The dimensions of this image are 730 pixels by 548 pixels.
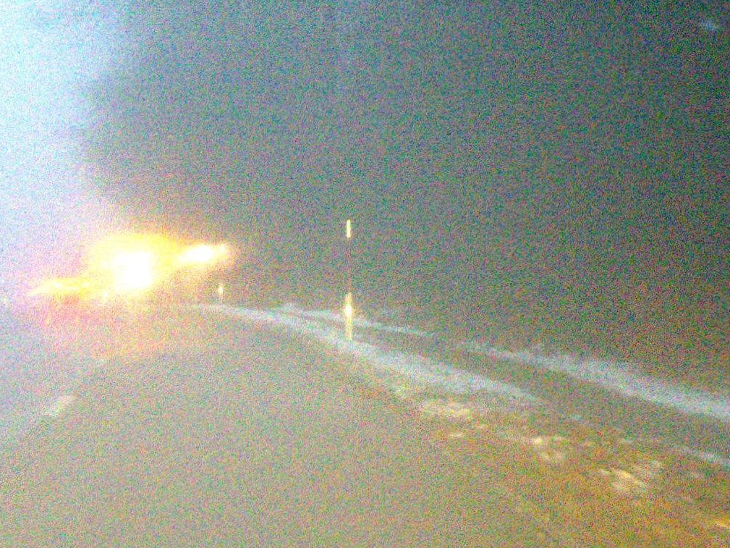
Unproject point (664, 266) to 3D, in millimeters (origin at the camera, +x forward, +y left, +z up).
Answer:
(35561, -4258, 107)

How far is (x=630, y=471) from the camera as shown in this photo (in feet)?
57.1

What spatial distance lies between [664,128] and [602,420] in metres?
14.2

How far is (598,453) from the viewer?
19.0m

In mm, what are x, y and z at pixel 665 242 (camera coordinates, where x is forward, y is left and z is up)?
(35512, -4258, 450)

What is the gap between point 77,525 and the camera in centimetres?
1415

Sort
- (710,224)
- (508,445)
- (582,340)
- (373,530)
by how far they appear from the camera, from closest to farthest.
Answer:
1. (373,530)
2. (508,445)
3. (710,224)
4. (582,340)

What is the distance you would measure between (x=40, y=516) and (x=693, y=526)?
3947 mm

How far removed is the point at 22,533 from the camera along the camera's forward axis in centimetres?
1387

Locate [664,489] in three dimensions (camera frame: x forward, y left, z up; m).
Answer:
(15.90, -1.90, -1.36)

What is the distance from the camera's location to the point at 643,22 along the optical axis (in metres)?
37.9

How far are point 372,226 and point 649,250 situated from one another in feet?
37.6

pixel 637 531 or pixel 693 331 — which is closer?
pixel 637 531

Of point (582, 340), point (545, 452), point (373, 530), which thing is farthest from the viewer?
point (582, 340)

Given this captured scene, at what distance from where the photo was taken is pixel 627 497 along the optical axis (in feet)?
52.8

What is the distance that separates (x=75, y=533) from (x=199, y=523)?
85 centimetres

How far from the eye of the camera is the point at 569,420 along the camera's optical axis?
23.7 meters

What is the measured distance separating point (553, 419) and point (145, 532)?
9.20 metres

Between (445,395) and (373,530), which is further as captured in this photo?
(445,395)

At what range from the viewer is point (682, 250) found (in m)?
35.3

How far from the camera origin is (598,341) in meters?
45.0

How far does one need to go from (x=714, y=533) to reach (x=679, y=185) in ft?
80.5

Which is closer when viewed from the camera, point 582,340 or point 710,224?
point 710,224
